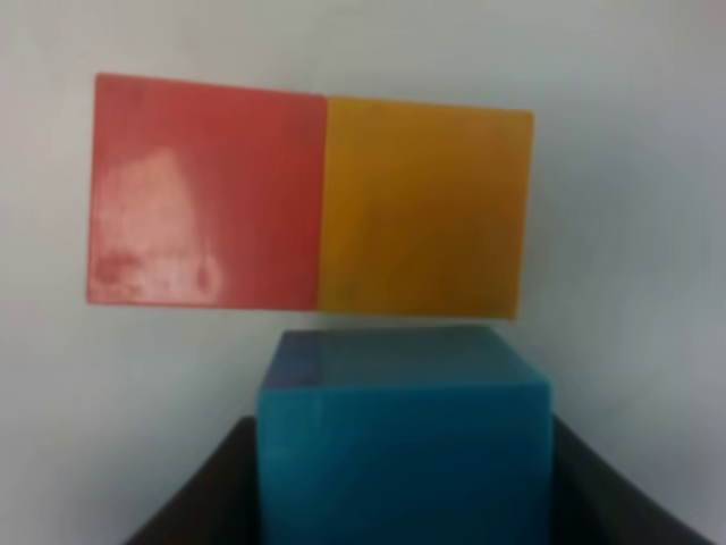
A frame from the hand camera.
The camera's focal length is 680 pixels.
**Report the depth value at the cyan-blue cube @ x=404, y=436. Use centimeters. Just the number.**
10.3

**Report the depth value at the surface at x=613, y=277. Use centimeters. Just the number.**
17.8

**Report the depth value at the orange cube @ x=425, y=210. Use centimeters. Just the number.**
12.7

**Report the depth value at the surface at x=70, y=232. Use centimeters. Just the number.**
15.8

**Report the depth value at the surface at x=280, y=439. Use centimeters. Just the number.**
10.2

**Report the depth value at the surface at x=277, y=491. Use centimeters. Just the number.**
10.2

